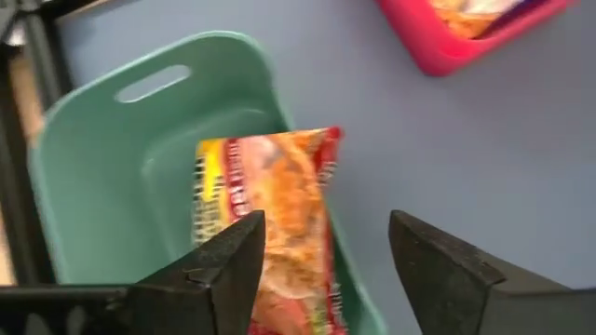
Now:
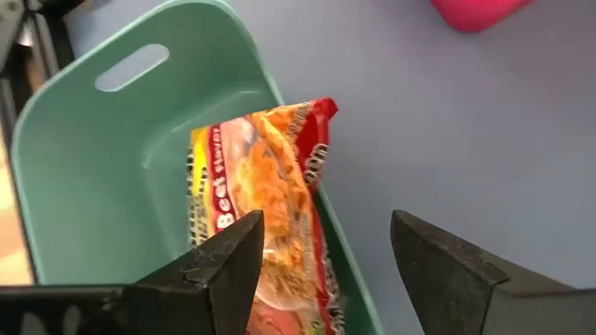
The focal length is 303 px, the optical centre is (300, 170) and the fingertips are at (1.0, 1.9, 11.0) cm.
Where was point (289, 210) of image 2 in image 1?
[304, 215]
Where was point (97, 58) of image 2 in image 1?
[124, 74]
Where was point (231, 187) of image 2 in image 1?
[251, 194]
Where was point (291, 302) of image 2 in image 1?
[300, 292]
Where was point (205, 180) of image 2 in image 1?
[220, 187]
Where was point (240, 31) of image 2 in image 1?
[263, 64]
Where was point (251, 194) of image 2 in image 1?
[271, 201]
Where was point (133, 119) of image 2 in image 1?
[141, 128]
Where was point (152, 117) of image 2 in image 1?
[158, 127]
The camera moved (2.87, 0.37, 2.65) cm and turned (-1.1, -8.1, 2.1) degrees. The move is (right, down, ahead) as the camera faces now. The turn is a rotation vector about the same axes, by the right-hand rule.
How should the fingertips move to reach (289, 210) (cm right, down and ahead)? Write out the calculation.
In image 1: (304, 215)
Lens distortion: small
Corrected for the turn = (304, 215) rotated by (1.1, 8.1, -2.1) degrees = (349, 209)
Shift in x = 349 - 289 = 60 px
Pixels from centre = 349 - 300 = 49 px
Depth = (focal length · move right - pixels from centre · move ahead) / shift = (303 · 2.87 - 49 · 2.65) / 60 = (869.61 - 129.85) / 60 = 739.76 / 60 = 12.3 cm
Right of the camera = (x - centre x) · depth / focal length = (289 - 300) · 12.3 / 303 = -0.4 cm
Down from the camera = (y - centre y) · depth / focal length = (210 - 170) · 12.3 / 303 = 1.6 cm
Offset = (right, down, depth) - fingertips = (-0.4, 1.6, 12.3) - (1.0, 1.9, 11.0) = (-1.4, -0.3, 1.3) cm
If I closed now, would that point be between the fingertips? maybe
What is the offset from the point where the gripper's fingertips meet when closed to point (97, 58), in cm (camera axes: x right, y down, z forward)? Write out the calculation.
In image 1: (124, 74)
Lens distortion: small
Corrected for the turn = (124, 74) rotated by (1.1, 8.1, -2.1) degrees = (173, 80)
Shift in x = 173 - 97 = 76 px
Pixels from centre = 173 - 300 = -127 px
Depth = (focal length · move right - pixels from centre · move ahead) / shift = (303 · 2.87 - (-127) · 2.65) / 76 = (869.61 - (-336.55)) / 76 = 1206.16 / 76 = 15.9 cm
Right of the camera ≈ -10.8 cm
Down from the camera ≈ -6.0 cm
Offset = (right, down, depth) - fingertips = (-10.8, -6.0, 15.9) - (1.0, 1.9, 11.0) = (-11.8, -7.9, 4.9) cm
If I closed now, would that point be between the fingertips? no
